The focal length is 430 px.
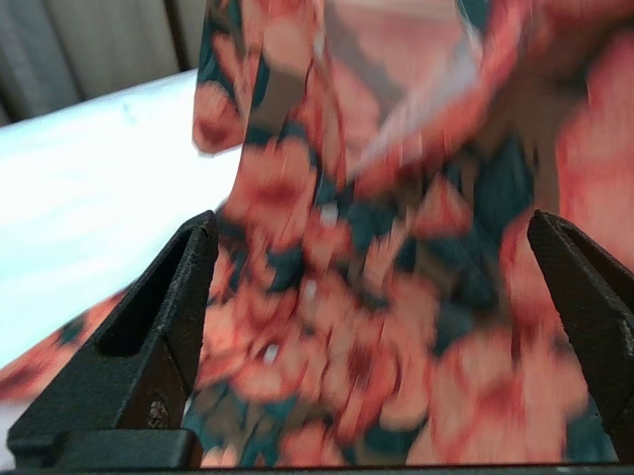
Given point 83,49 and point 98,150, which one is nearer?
point 98,150

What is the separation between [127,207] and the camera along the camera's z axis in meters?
0.58

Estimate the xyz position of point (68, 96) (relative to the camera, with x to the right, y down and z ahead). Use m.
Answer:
(-0.617, -0.350, 1.076)

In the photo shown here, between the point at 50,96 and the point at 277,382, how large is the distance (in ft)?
3.27

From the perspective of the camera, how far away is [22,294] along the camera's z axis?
49.3cm

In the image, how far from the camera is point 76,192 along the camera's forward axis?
58.8 cm

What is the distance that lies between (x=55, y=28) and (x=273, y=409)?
1.04 metres

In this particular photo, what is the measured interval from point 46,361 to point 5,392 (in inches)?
1.66

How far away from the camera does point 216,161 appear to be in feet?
2.10

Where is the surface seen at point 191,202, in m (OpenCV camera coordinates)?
(-0.173, -0.049, 0.594)

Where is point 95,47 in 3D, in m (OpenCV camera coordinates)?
(-0.544, -0.467, 1.060)

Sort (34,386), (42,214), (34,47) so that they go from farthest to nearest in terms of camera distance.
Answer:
(34,47) > (42,214) > (34,386)

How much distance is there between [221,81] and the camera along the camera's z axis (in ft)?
1.24

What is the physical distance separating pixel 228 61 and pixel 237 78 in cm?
1.7

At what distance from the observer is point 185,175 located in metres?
0.63

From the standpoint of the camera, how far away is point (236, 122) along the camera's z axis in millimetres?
395

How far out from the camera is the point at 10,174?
59.7 cm

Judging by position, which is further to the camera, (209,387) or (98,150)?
(98,150)

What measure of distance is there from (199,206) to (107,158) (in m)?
0.17

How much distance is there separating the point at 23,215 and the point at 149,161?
0.567ft

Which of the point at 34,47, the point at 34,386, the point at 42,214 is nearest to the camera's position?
the point at 34,386

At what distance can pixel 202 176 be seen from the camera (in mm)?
627

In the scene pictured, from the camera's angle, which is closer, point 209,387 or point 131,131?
point 209,387
